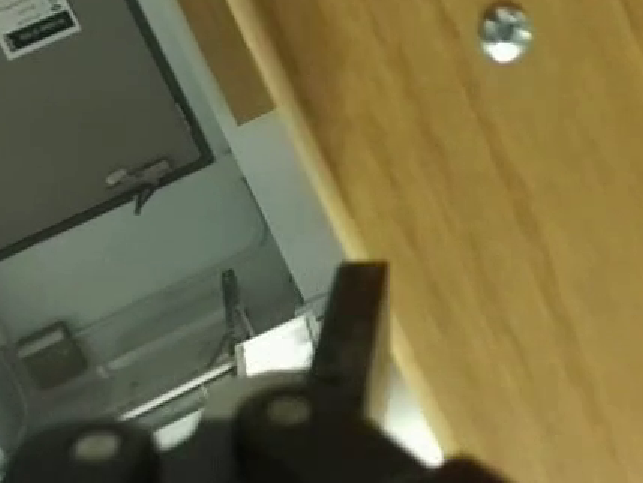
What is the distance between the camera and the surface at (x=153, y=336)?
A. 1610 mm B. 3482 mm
B
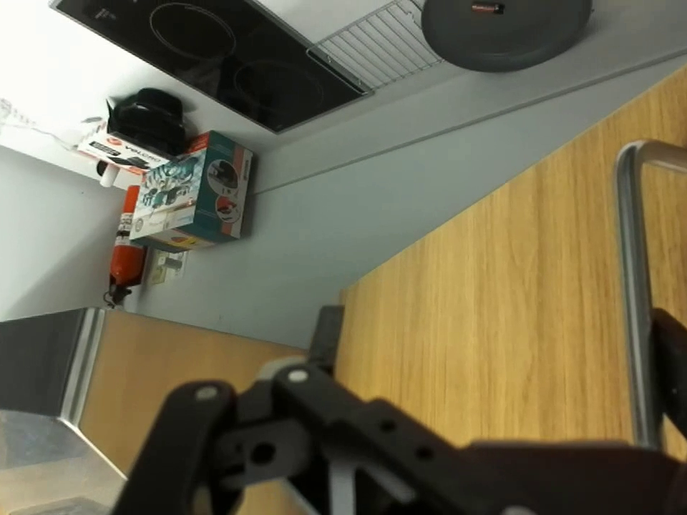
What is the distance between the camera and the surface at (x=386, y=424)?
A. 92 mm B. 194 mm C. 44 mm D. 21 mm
A
